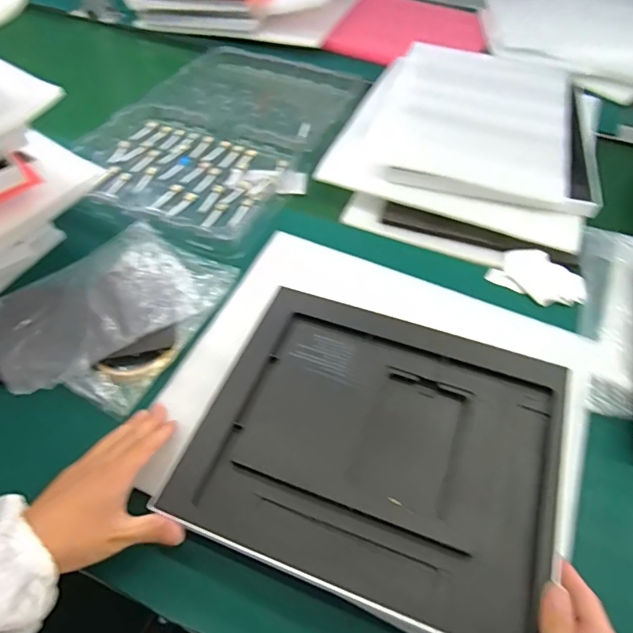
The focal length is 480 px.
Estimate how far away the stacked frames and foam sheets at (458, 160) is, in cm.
67.7
